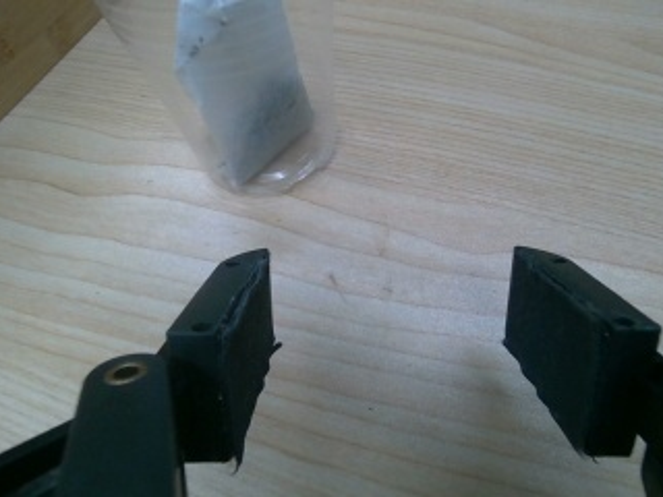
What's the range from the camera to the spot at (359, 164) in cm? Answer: 15.4 cm
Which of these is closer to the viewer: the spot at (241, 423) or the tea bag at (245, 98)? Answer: the spot at (241, 423)
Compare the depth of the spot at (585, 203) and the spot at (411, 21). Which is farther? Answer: the spot at (411, 21)
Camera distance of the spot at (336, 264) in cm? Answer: 13.6 cm
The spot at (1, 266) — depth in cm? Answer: 14.8 cm
